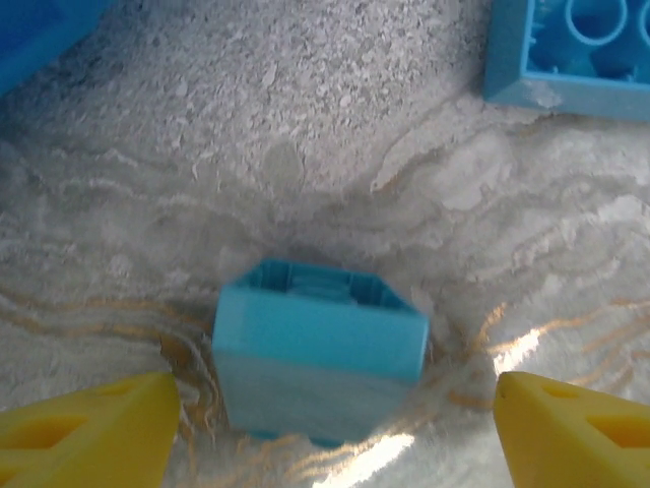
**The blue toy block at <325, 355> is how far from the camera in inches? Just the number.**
2.3

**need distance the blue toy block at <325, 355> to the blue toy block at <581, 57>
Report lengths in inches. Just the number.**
3.4

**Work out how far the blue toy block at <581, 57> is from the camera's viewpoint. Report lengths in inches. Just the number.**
3.5

